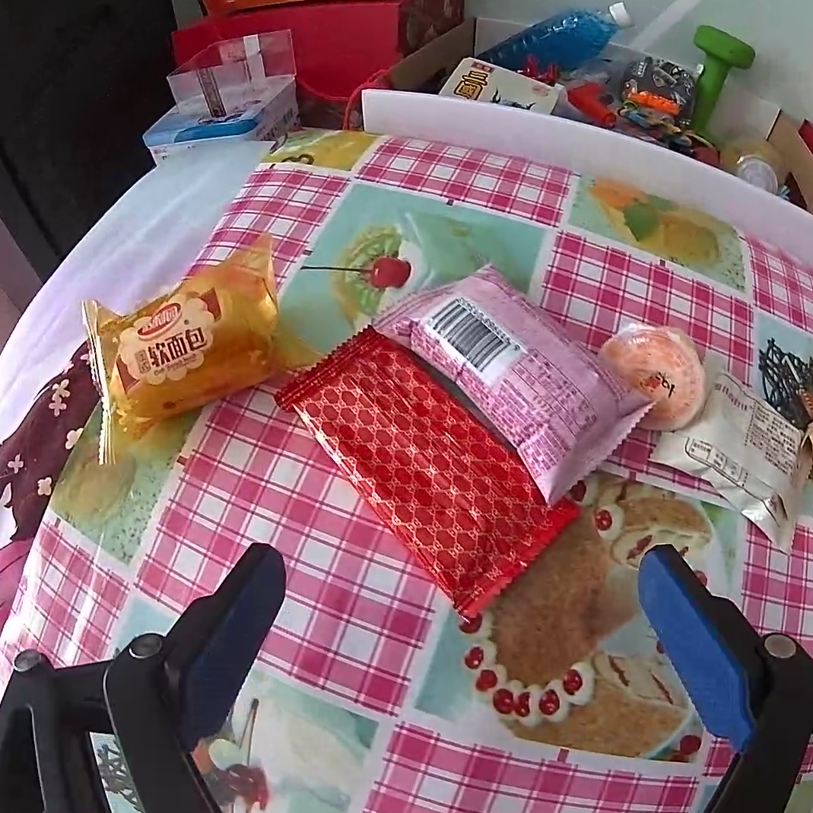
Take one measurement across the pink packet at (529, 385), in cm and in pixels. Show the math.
Real span ≈ 9.8 cm
Edge pixels: (432, 290), (604, 458)
Span in pixels = √((604 - 432)² + (458 - 290)²) = 240 px
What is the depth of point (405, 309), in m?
0.194
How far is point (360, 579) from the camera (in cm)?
16.5
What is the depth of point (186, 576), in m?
0.161
